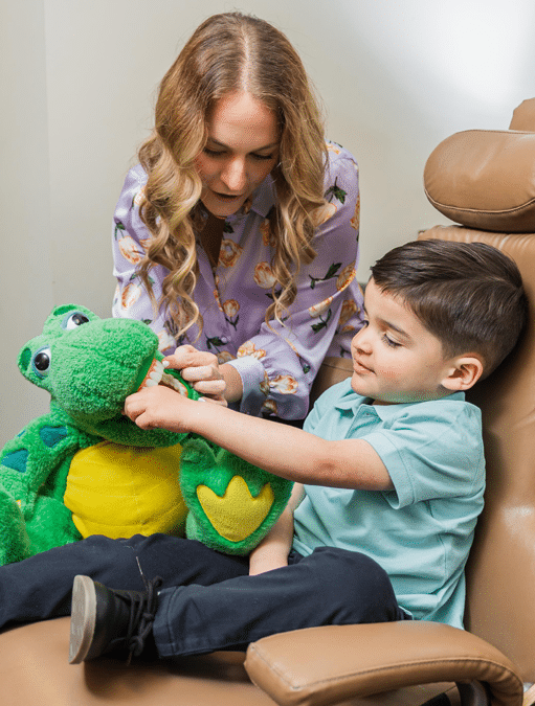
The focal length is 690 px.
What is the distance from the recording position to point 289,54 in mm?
1141

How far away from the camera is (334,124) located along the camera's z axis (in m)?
2.02

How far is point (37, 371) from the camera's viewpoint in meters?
0.92

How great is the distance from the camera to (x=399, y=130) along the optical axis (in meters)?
2.10

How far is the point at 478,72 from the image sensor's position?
2.15 metres

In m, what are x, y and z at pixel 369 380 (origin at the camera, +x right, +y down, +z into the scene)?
(0.15, 0.04, 1.00)

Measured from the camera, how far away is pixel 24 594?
0.87 meters

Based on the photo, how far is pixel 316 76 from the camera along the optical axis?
77.5 inches

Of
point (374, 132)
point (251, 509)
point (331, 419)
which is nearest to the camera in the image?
point (251, 509)

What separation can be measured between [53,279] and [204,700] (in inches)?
52.4

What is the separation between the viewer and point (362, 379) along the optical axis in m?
1.01

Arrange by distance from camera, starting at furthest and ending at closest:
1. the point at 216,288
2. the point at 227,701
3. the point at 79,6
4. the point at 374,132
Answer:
the point at 374,132 → the point at 79,6 → the point at 216,288 → the point at 227,701

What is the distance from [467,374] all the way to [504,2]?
64.7 inches

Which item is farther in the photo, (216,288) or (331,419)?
(216,288)

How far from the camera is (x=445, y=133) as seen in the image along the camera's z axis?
217cm

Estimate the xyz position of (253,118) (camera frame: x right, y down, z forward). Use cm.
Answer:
(-2, -36, 107)

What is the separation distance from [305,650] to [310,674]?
0.04 meters

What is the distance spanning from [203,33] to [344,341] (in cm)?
64

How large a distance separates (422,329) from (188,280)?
47cm

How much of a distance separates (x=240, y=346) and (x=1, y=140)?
92 cm

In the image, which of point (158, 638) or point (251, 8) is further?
point (251, 8)

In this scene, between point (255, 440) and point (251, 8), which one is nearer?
point (255, 440)

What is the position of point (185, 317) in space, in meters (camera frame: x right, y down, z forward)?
(-0.15, -0.06, 1.27)
